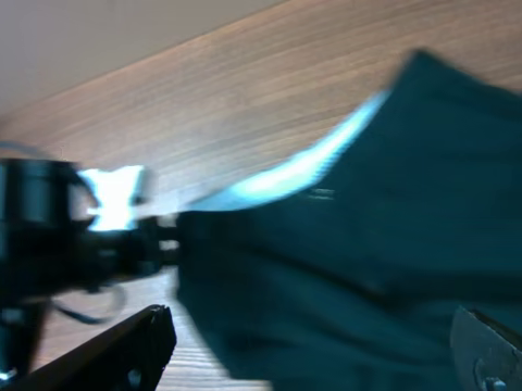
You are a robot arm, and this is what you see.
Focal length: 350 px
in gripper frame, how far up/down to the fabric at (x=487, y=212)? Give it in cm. Down: 9.7 cm.
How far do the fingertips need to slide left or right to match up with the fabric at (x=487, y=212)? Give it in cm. Right: 18.0 cm.
